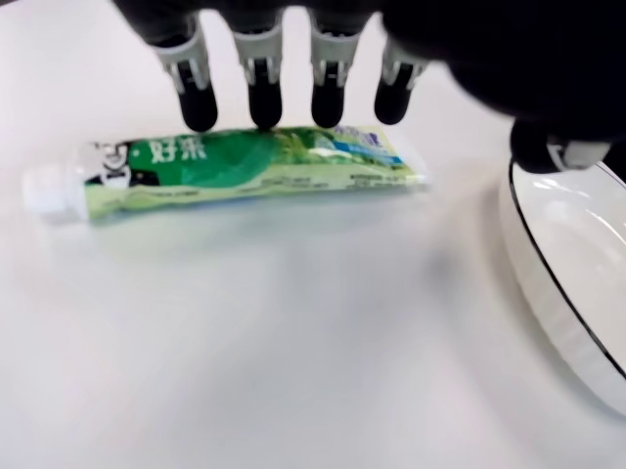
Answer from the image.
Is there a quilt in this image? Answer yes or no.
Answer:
no
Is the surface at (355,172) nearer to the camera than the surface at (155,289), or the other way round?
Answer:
the surface at (155,289)
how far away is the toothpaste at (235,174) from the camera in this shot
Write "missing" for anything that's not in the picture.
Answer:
approx. 15.8 centimeters
